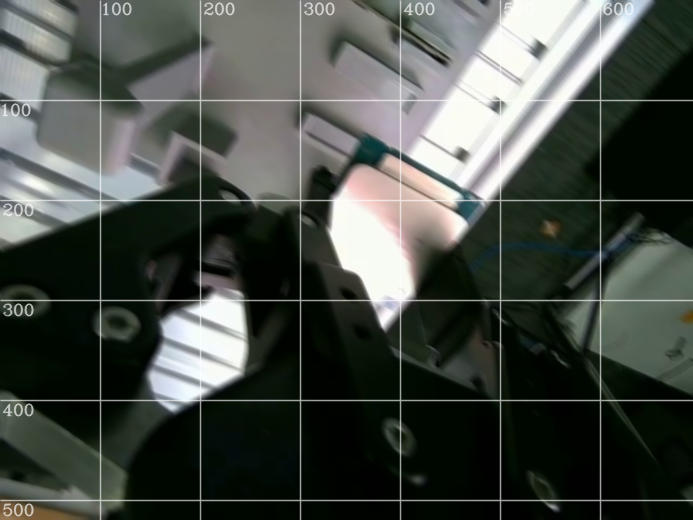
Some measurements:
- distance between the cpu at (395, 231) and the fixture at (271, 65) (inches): 6.8
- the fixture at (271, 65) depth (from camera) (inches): 10.4
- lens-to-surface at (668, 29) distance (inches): 39.5
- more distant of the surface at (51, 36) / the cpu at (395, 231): surface at (51, 36)
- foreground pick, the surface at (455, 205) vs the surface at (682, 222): surface at (455, 205)
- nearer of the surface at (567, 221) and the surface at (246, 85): surface at (246, 85)
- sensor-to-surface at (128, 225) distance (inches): 3.4
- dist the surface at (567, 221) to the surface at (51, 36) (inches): 51.1
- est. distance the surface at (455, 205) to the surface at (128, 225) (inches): 4.1
